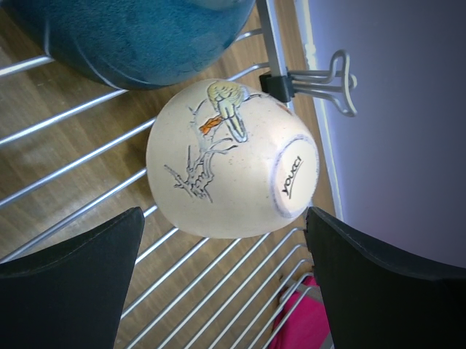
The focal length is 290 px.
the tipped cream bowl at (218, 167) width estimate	0.10 m
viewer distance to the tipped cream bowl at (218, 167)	0.14 m
